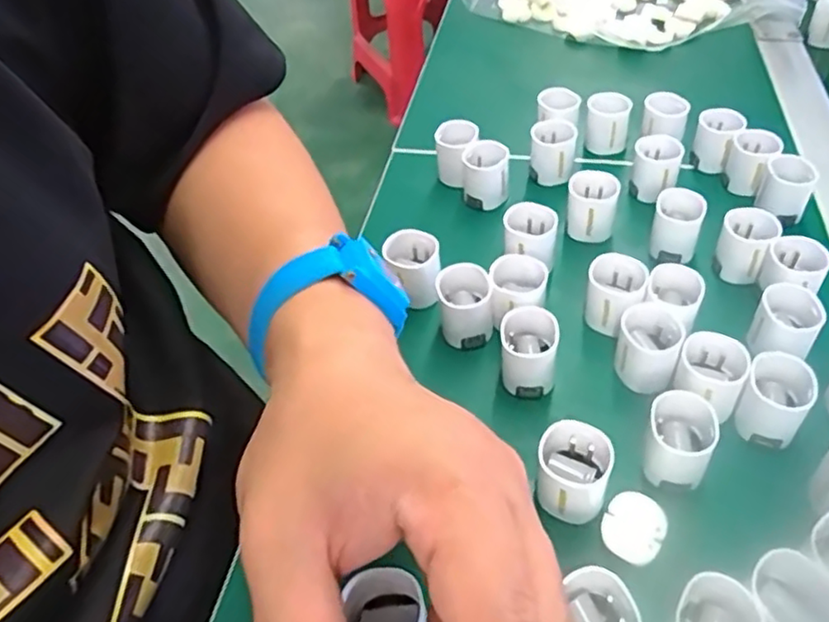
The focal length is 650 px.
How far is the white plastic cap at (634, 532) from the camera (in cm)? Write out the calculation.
Opposite edges: (649, 497), (618, 557)
Physical size: about 2.8 cm
Size in the image = sqrt((649 - 618)^2 + (557 - 497)^2) = 68 px
Distance = focal length * physical size / size in the image = 650 * 2.8 / 68 = 26.8 cm
